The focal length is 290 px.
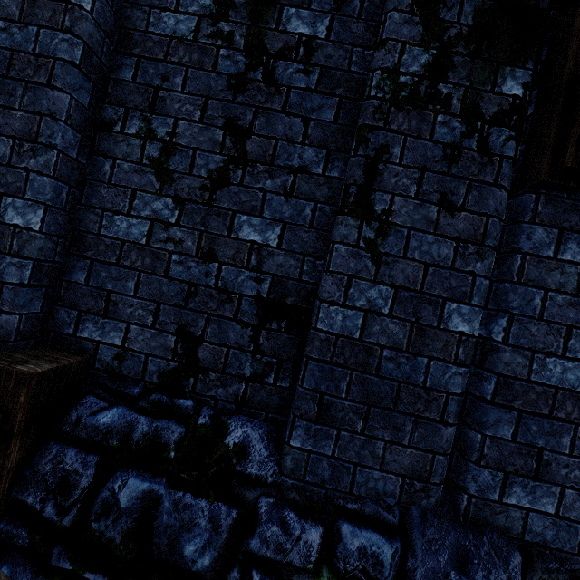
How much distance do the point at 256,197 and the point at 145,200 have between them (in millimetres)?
828

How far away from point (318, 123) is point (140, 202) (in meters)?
1.42

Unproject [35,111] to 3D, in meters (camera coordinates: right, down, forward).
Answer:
(-1.65, -1.16, 1.88)

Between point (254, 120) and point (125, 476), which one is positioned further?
point (254, 120)

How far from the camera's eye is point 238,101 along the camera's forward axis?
2.12m

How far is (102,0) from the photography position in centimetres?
200

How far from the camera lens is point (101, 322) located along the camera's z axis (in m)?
2.14

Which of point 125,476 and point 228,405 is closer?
point 125,476

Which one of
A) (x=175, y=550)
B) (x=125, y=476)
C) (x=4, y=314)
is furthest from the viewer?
(x=4, y=314)

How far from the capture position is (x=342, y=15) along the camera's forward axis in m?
2.10

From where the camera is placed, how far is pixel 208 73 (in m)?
2.13

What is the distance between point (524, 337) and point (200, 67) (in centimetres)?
284

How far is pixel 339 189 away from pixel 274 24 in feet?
4.30

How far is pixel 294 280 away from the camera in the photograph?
2086 mm

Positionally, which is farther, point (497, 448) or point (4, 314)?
point (4, 314)

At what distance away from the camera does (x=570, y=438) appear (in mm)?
1716

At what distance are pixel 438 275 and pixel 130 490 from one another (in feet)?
7.17

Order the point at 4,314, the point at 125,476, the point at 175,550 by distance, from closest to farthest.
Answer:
the point at 175,550 → the point at 125,476 → the point at 4,314

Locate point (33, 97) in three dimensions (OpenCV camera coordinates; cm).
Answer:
(-166, -125, 188)

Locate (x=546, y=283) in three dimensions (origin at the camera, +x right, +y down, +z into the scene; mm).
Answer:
(1535, -41, 1732)

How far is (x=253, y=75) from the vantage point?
2.12 m

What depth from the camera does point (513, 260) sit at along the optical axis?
69.8 inches

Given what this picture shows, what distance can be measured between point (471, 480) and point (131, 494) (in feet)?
6.53
